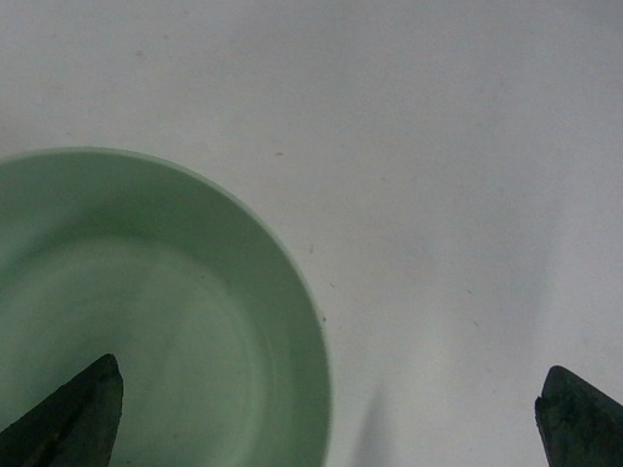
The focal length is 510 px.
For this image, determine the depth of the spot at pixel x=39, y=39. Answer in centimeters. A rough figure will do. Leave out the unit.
17
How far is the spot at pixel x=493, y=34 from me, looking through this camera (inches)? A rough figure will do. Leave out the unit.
8
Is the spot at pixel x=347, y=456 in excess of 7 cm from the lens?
Yes.
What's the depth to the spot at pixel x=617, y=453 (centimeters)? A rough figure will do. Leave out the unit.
8
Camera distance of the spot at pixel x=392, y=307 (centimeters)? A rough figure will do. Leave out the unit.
17
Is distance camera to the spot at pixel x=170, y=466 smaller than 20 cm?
Yes.
